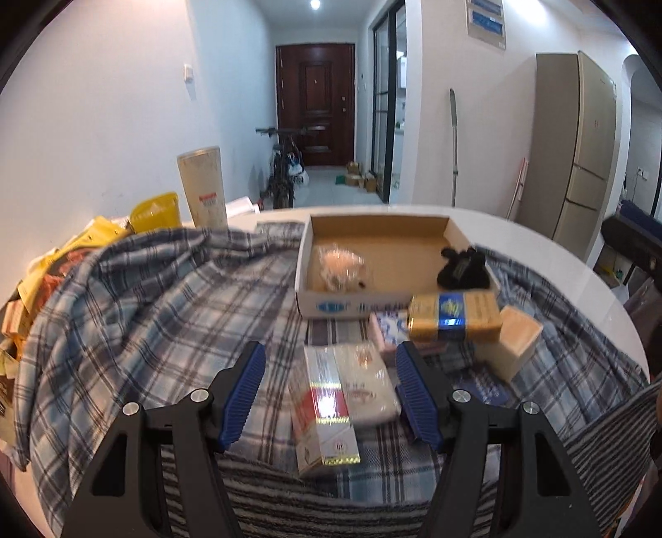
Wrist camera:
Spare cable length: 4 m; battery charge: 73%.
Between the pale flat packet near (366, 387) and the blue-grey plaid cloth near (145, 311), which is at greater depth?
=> The blue-grey plaid cloth, it's more distant.
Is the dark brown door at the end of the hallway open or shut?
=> shut
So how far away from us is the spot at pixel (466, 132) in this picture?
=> Approximately 1.25 m.
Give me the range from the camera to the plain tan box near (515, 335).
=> It's roughly 0.18 m from the lens.
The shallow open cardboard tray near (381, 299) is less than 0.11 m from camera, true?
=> No
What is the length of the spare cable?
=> 4 m
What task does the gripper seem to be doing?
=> picking up small packages from the table, perhaps to put them in the box
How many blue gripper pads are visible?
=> two
